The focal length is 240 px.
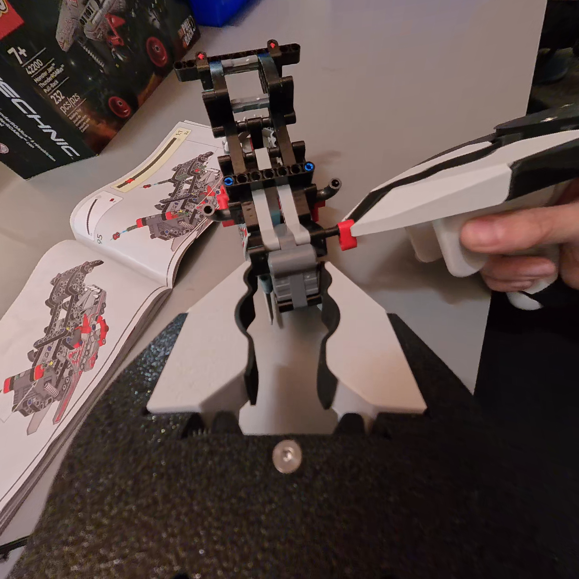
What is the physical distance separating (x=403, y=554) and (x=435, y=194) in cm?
11.6

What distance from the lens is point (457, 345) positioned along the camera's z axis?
17.1cm

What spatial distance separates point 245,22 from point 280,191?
42.7 cm

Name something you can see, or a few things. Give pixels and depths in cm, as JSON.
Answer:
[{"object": "red bush", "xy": [346, 235], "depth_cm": 12.6}, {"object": "black set box", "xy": [72, 78], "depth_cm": 24.9}, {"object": "open instruction booklet", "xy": [94, 266], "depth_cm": 21.8}, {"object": "grey table", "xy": [407, 94], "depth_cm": 27.5}]

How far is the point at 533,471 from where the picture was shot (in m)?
0.142

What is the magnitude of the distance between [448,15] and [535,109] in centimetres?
17.0

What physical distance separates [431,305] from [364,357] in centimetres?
13.6

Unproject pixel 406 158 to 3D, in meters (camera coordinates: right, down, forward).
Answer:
(0.115, -0.129, 0.240)

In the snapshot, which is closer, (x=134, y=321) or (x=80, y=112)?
(x=134, y=321)

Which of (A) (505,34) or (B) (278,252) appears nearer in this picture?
(B) (278,252)

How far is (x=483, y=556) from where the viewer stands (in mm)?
38

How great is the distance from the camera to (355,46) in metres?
0.320

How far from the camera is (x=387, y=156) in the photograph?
0.800ft

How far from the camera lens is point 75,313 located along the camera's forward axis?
205 millimetres

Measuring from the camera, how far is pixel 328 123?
10.67 inches

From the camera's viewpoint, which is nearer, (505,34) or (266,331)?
(266,331)

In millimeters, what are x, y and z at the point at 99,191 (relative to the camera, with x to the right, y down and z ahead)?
(-192, -99, 245)

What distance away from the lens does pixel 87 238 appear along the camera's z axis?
0.233 meters
